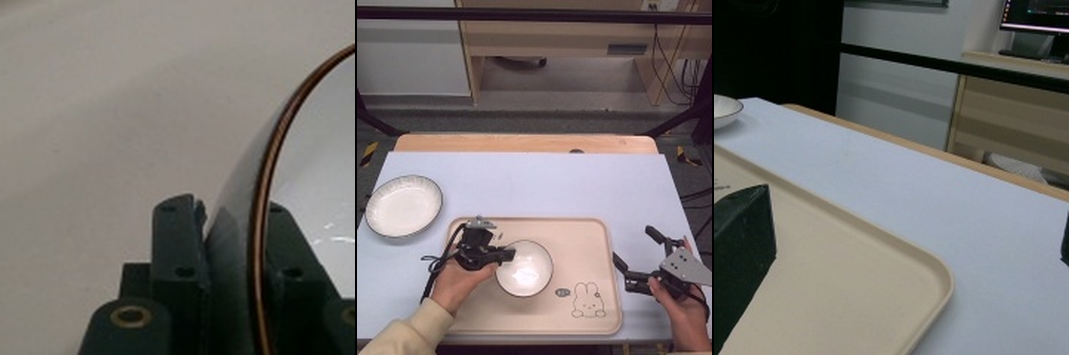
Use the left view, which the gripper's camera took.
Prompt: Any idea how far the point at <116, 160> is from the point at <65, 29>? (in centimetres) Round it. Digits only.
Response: 5

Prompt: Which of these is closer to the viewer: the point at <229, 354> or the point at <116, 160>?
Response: point at <229, 354>

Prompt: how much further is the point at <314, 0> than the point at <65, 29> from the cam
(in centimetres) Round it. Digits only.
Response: 5

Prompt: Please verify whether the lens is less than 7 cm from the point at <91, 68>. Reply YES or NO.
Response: NO

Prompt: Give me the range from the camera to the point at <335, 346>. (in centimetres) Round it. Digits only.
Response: 6

